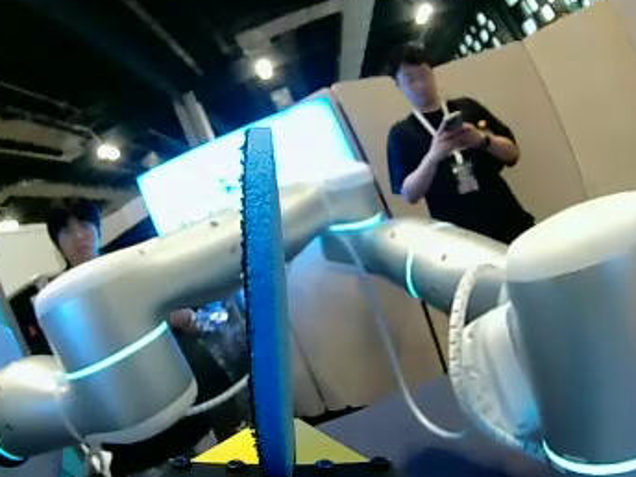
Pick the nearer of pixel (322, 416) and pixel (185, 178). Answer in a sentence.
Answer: That would be pixel (185, 178).
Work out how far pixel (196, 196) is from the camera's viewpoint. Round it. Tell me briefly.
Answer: About 1.8m.
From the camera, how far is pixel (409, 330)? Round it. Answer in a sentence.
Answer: The depth is 2.0m.
